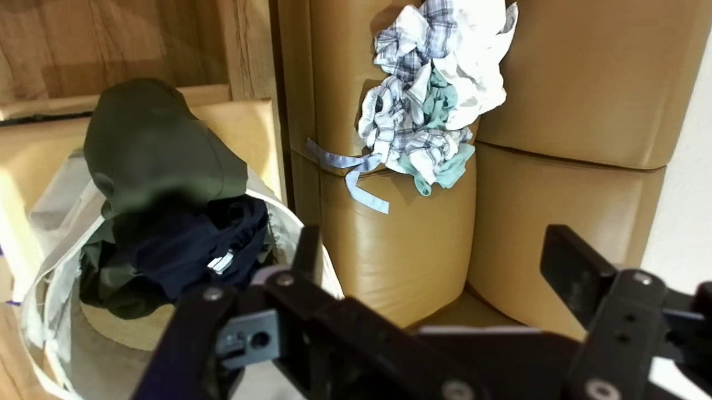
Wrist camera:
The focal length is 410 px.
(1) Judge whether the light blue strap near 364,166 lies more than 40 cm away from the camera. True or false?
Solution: True
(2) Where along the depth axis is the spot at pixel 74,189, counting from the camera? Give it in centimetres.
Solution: 66.6 cm
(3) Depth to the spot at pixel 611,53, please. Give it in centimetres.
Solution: 94.2 cm
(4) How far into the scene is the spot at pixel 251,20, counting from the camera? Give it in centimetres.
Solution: 104.9 cm
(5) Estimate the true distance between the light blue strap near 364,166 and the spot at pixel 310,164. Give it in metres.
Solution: 0.169 m
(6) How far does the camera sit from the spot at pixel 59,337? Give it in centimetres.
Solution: 41.6 cm
